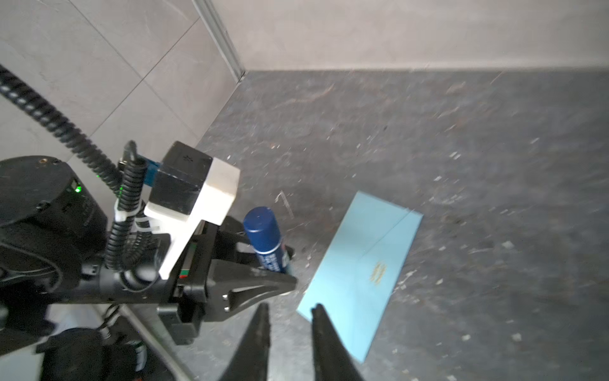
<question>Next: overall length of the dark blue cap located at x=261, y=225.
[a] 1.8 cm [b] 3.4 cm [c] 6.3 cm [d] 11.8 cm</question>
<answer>b</answer>
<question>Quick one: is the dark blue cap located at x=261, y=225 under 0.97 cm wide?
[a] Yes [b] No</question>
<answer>b</answer>
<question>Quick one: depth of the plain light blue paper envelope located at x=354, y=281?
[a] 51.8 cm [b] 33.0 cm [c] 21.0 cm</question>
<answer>b</answer>
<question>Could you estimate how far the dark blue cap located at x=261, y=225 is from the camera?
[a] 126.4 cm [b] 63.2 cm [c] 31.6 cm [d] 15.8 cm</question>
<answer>d</answer>
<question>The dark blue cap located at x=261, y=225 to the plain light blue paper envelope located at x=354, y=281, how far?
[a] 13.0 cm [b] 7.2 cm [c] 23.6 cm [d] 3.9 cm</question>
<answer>c</answer>
